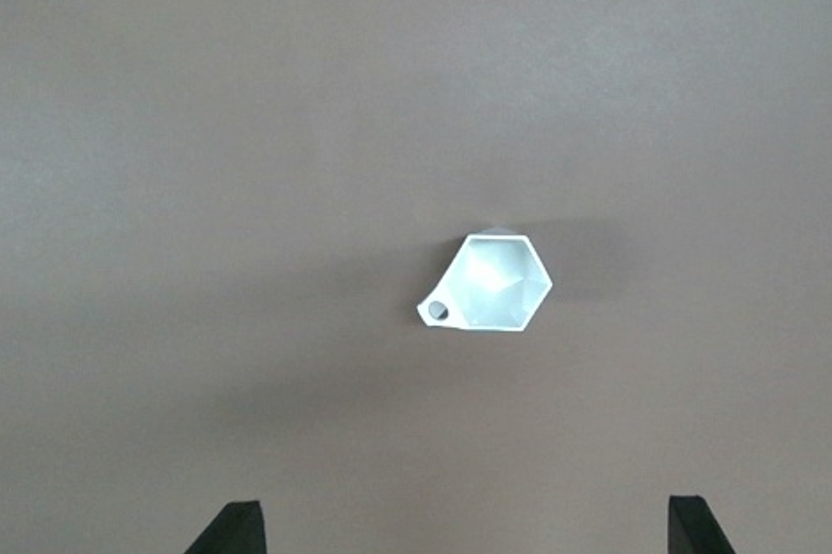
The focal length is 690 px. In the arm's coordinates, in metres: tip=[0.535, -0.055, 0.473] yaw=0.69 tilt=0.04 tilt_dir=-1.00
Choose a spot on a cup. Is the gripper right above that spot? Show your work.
Cup: pixel (493, 285)
Spot straight below the gripper: (497, 251)
Offset right in the image ≈ -0.005 m
Offset up in the image ≈ -0.028 m
Image right, in the arm's axes = (cos(yaw), sin(yaw)) = (cos(0.69), sin(0.69)) = (0.771, 0.637)
Image up, in the arm's axes = (-sin(yaw), cos(yaw)) = (-0.637, 0.771)
Move = offset right × image right + offset up × image up = -0.005 × (0.771, 0.637) + (-0.028) × (-0.637, 0.771) = (0.014, -0.025) m
Target = tip + move = (0.535, -0.055) + (0.014, -0.025) = (0.549, -0.080) m
Distance to move = √(0.014² + (-0.025)²) = 0.029 m
Lined up (within 0.02 m)? 0.029 ≥ 0.02, so no
